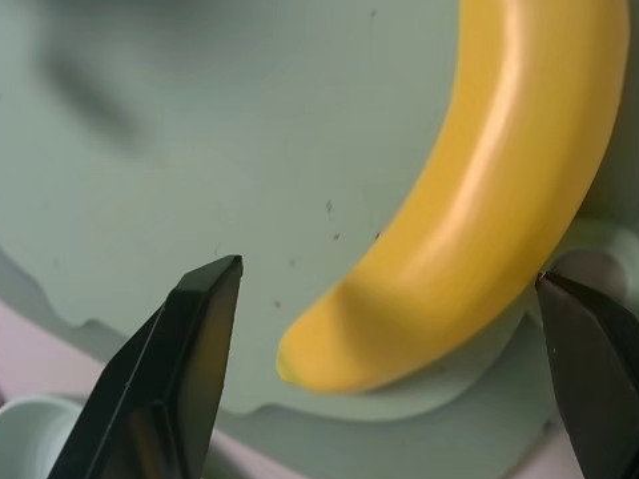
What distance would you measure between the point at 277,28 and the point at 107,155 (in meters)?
0.108

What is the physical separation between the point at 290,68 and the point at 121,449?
140 mm

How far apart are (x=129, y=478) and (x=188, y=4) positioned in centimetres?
17.6

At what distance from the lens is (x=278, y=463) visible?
219mm

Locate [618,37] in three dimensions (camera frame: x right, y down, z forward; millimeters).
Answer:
(63, -43, 108)

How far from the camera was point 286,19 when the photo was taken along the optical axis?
0.178 metres

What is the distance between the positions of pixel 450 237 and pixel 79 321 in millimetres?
224

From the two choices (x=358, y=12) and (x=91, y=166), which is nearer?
(x=358, y=12)

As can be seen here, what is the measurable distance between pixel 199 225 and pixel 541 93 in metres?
0.147

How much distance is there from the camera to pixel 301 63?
0.178 meters

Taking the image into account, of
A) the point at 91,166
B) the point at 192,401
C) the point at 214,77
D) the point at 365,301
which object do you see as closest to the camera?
the point at 192,401

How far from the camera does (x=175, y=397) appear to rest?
0.264 feet

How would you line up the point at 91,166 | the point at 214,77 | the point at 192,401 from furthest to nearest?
the point at 91,166 > the point at 214,77 > the point at 192,401

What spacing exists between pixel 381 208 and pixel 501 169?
58mm

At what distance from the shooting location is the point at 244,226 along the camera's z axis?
20.6cm

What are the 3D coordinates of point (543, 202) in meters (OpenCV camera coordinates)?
(0.051, -0.008, 0.116)

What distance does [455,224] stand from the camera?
125mm

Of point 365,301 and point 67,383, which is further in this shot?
point 67,383

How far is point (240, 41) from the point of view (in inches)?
7.50

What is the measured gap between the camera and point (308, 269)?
0.630ft

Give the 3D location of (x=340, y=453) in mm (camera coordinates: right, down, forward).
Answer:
(8, 83, 199)

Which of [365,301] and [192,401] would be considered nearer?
[192,401]

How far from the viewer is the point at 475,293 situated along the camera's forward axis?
0.128 m
